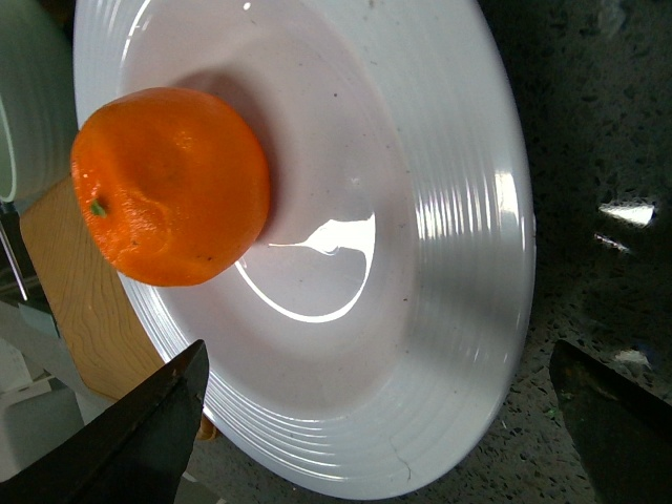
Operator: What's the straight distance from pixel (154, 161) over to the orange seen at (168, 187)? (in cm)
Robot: 1.0 cm.
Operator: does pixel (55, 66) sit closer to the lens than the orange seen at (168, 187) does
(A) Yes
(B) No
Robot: B
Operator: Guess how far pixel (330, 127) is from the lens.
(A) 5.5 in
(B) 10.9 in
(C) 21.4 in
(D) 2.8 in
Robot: A
